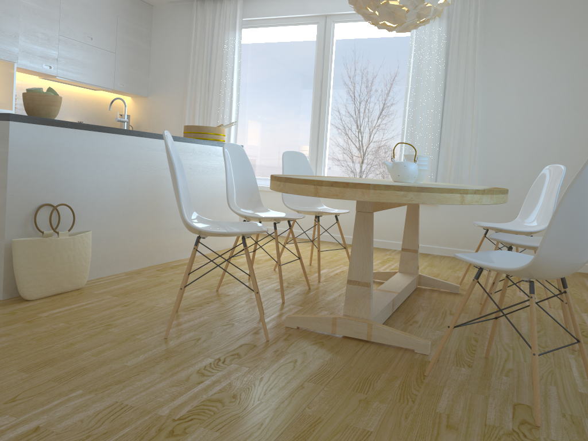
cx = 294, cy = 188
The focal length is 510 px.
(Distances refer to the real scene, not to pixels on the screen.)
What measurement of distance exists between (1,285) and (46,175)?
2.01 ft

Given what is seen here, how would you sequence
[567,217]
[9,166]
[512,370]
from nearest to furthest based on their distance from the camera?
1. [567,217]
2. [512,370]
3. [9,166]

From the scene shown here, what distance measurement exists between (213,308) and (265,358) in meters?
0.72

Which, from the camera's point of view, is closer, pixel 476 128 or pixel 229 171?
pixel 229 171

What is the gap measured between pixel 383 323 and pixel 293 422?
1172mm

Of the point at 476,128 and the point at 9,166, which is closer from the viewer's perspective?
the point at 9,166

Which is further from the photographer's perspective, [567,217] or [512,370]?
[512,370]

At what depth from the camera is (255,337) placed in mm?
2271

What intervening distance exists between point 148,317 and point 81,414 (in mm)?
970

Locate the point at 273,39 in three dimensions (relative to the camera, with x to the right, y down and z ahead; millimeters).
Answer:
(-242, -1712, 5859)

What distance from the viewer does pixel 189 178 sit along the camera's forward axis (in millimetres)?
4006

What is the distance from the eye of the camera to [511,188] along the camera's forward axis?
479 cm

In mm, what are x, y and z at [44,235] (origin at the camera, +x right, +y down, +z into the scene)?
(-1357, 254, 2764)

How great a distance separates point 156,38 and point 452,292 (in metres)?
4.84

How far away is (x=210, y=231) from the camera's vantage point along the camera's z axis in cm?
218

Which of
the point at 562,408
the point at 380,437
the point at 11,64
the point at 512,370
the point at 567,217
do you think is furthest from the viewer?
the point at 11,64

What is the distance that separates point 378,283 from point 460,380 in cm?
161

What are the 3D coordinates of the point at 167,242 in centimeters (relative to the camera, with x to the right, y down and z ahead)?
(-95, 41, 381)

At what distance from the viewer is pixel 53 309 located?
2.49 m

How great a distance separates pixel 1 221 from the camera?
259cm

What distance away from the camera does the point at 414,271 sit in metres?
3.47

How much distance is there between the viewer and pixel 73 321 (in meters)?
2.33

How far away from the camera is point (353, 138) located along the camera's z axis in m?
5.49
